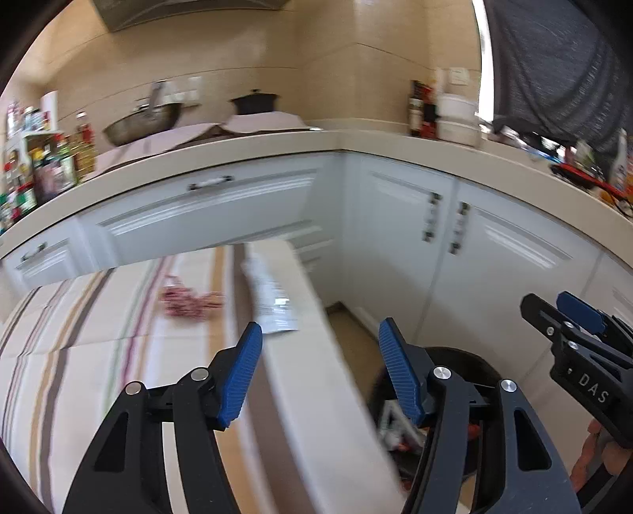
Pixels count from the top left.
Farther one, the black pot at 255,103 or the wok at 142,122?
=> black pot
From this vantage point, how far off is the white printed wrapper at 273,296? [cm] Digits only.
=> 26
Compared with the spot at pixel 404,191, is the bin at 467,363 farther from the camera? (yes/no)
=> No
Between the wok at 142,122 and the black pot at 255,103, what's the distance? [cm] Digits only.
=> 41
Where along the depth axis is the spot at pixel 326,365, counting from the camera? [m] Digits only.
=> 0.21
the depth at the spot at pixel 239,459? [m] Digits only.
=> 0.13
